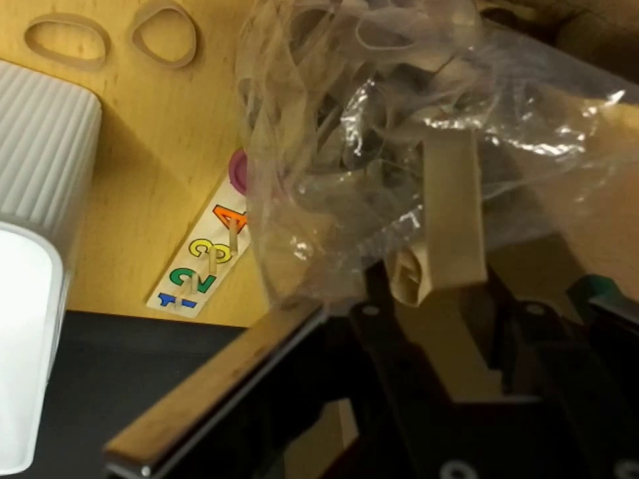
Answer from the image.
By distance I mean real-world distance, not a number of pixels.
The point at <68, 49> lies at a distance from the point at <174, 110> of about 0.075 meters.
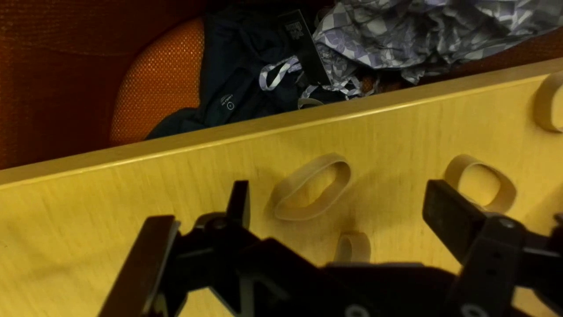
The point at <209, 48> lies at a distance from the point at <201, 111> of about 0.084 meters.
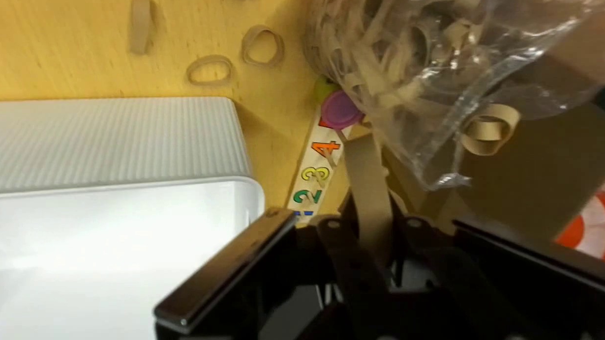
The point at <527, 157> lies at a distance from the point at <369, 15> of about 0.167 meters.
